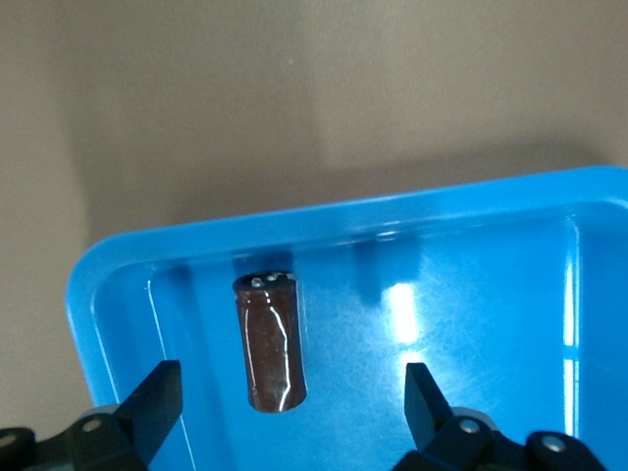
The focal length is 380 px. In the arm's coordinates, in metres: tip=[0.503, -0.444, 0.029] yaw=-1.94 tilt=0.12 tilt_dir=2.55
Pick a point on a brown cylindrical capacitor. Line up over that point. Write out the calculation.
Brown cylindrical capacitor: at (270, 340)
Spot straight below the gripper: (295, 370)
Gap right in the image ≈ -0.010 m
Gap up in the image ≈ 0.017 m
Image right, in the arm's axes = (cos(yaw), sin(yaw)) = (cos(-1.94), sin(-1.94)) = (-0.361, -0.933)
Image up, in the arm's axes = (-sin(yaw), cos(yaw)) = (0.933, -0.361)
Move = gap right × image right + gap up × image up = -0.010 × (-0.361, -0.933) + 0.017 × (0.933, -0.361) = (0.019, 0.003) m
Goal = tip + move = (0.503, -0.444) + (0.019, 0.003) = (0.522, -0.441) m
Distance to move = √(0.019² + 0.003²) = 0.019 m
Lined up to begin with (within 0.02 m)? 0.019 < 0.02, so yes
